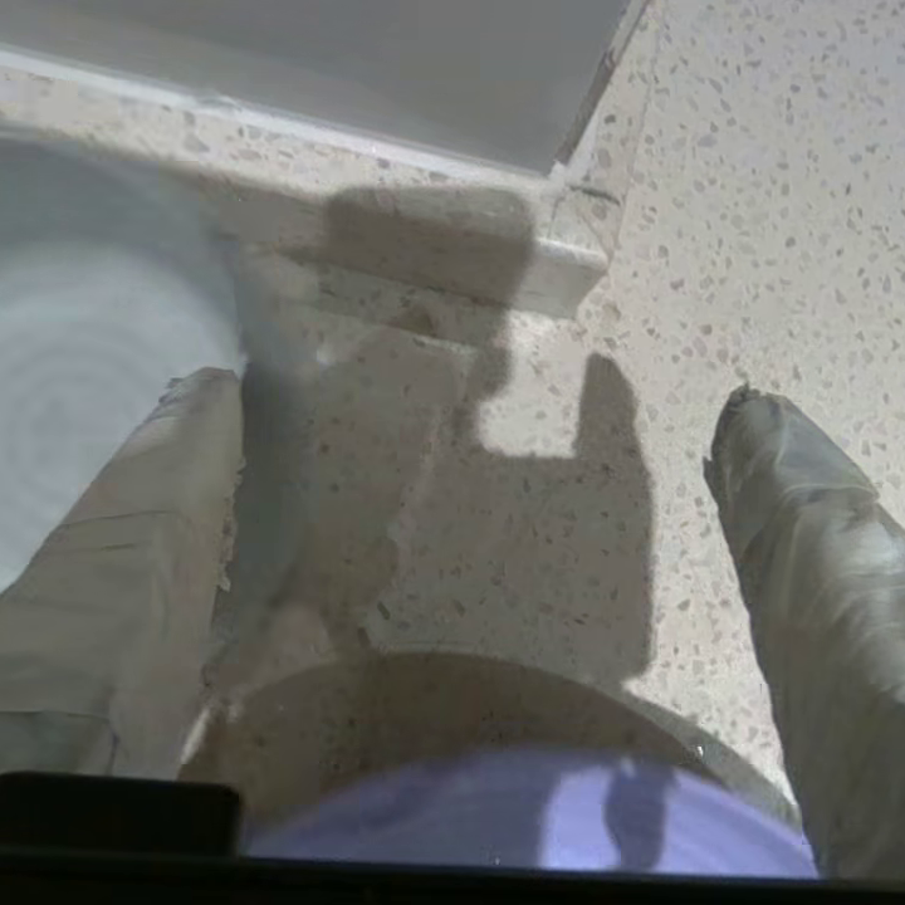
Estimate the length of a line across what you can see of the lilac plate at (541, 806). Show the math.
True size ≈ 11.3 cm
Opposite edges: (325, 798), (782, 817)
Size in the image = √((782 − 325)² + (817 − 798)²) = 457 px
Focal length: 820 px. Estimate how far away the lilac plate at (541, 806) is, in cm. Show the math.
Distance = focal length × true size ÷ size in the image = 820 × 11.3 ÷ 457 = 20.3 cm
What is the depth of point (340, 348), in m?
0.220
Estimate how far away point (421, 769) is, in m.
0.198
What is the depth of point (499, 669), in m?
0.210
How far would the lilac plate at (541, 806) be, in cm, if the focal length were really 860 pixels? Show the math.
Distance = focal length × true size ÷ size in the image = 860 × 11.3 ÷ 457 = 21.3 cm
